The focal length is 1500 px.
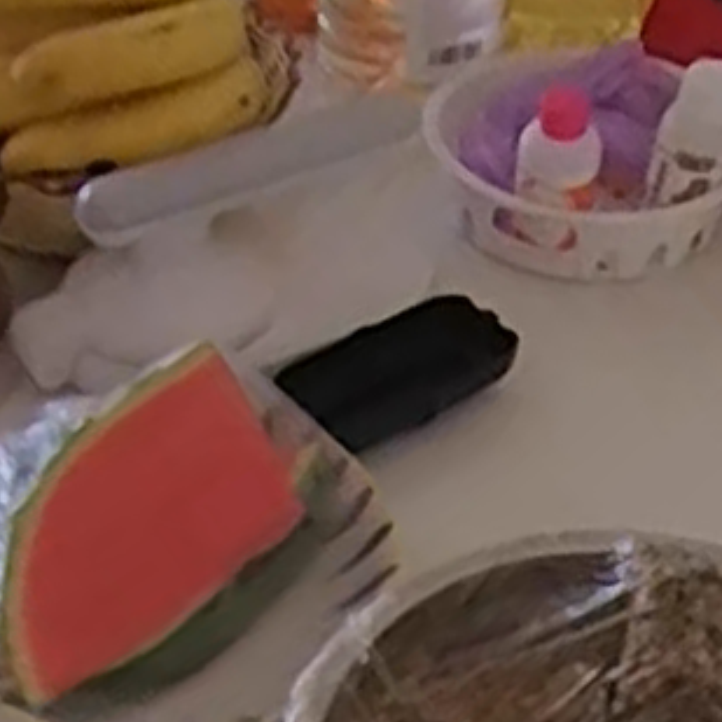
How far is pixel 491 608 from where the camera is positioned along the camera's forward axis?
506 mm

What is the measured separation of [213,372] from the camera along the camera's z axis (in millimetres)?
567

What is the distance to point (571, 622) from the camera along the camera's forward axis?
0.488 m

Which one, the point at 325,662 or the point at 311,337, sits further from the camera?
the point at 311,337

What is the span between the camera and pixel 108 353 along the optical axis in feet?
2.183

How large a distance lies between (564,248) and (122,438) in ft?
0.833

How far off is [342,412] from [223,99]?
0.155 meters

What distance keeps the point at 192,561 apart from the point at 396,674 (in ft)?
0.284

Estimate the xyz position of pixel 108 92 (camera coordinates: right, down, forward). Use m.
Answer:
(-0.112, -0.119, 0.667)

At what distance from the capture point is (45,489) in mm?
542

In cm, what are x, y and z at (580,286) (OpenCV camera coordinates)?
(10.3, -3.5, 71.6)

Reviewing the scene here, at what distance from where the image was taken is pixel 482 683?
485 millimetres

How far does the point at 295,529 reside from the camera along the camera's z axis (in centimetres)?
55.2

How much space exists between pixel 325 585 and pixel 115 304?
17.1 centimetres

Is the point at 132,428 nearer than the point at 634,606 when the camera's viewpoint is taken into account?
No

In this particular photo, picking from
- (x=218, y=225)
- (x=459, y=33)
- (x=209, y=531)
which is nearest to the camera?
(x=209, y=531)

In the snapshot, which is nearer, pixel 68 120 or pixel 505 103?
pixel 68 120

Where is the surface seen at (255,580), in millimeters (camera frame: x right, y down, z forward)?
(-38, 79, 539)

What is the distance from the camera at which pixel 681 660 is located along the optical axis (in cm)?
46.0

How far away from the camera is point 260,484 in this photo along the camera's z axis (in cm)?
55.3

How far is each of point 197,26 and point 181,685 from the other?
0.297m

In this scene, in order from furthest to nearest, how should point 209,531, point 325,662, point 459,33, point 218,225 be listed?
1. point 459,33
2. point 218,225
3. point 209,531
4. point 325,662

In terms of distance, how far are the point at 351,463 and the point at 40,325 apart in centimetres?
16.2
